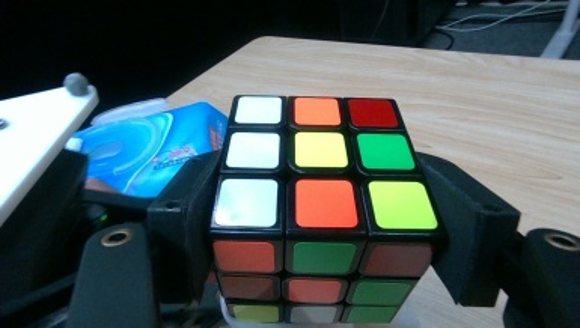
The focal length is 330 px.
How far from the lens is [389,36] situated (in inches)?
57.51

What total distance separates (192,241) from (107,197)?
0.087 m

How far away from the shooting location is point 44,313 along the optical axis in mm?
63

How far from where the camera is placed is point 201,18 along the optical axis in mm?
1024

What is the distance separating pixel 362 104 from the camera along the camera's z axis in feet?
0.381

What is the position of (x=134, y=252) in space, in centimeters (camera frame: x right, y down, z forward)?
(-2.9, 1.7, 6.1)

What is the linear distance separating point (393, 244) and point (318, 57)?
1.545 ft

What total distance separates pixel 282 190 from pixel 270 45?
1.838 feet

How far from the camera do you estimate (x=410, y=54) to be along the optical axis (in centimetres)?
45.2

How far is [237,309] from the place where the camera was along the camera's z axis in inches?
4.03

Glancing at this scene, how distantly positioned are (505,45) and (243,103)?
1830 millimetres

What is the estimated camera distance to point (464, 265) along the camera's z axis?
0.073 m

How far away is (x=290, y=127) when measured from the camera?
0.101 metres

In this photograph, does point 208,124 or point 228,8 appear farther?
point 228,8

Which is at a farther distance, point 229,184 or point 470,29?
point 470,29

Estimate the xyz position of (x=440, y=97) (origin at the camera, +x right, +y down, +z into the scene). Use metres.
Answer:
(0.167, -0.075, 0.366)

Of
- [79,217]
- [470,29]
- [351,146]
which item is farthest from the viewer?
[470,29]

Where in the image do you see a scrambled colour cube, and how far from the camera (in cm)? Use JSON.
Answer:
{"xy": [324, 206], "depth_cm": 8.2}
